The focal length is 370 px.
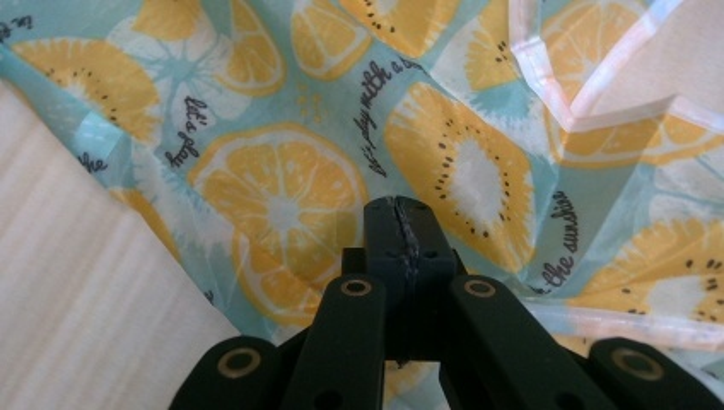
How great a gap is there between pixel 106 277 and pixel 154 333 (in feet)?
0.078

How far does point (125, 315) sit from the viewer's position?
11.2 cm

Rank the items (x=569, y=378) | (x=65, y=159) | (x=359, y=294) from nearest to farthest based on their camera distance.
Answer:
(x=569, y=378) → (x=359, y=294) → (x=65, y=159)

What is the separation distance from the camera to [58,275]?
111mm

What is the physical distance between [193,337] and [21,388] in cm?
5.5

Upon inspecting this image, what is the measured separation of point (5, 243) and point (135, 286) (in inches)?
1.59

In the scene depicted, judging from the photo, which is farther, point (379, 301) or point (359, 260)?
point (359, 260)

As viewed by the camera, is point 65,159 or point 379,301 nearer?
point 379,301

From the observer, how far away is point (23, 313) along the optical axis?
0.110 m

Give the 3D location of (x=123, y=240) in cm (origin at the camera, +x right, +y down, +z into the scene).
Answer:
(-6.6, 1.0, 10.2)

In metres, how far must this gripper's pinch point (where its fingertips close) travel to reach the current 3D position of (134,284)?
0.082

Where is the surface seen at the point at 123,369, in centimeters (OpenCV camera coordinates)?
(-7.0, 4.8, 10.8)

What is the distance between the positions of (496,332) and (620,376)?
18 mm

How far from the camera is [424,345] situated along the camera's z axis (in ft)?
0.276

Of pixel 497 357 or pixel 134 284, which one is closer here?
pixel 497 357

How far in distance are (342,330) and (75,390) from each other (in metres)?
0.098

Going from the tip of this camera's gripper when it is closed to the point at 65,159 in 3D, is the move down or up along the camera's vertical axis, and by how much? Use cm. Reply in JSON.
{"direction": "up", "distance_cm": 1.9}

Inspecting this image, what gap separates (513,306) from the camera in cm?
6.7

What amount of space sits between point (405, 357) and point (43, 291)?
0.109m

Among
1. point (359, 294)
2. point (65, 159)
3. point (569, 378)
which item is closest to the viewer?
point (569, 378)

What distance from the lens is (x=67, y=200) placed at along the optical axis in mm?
115

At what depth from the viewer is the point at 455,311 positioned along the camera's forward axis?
2.78 inches

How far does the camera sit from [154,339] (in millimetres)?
109

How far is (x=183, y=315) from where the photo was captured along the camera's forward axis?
0.337 feet

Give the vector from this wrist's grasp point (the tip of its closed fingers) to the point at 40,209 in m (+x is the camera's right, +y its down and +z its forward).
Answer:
(-0.110, -0.006, 0.001)

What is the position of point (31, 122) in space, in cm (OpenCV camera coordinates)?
(-8.6, -2.2, 9.6)

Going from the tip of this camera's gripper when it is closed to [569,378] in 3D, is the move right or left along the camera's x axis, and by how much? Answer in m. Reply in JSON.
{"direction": "right", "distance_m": 0.019}
